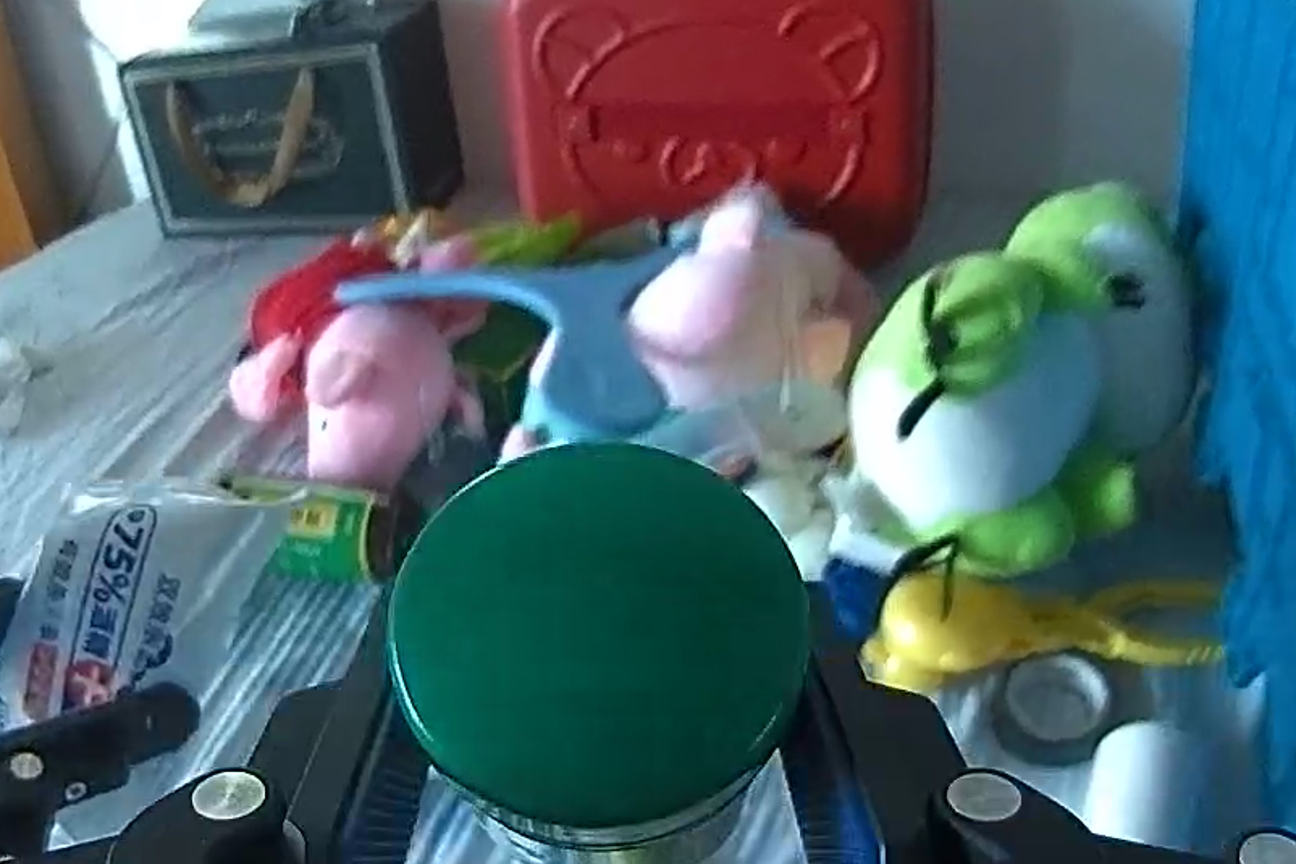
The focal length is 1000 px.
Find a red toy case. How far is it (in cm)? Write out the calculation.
Position in the image: (716, 84)
Opposite edges: (496, 11), (935, 73)
Size in pixels = √((935 - 496)² + (73 - 11)²) = 443 px
Actual size ≈ 29.8 cm
Depth = focal length × actual size / size in pixels = 1000 × 29.8 / 443 = 67.3 cm
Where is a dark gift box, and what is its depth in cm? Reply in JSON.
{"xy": [288, 133], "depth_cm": 78.0}
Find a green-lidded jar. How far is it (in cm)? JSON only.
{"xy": [598, 633], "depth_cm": 8.9}
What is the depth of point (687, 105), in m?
0.651
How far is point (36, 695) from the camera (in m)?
0.172
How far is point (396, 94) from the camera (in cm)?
77.7
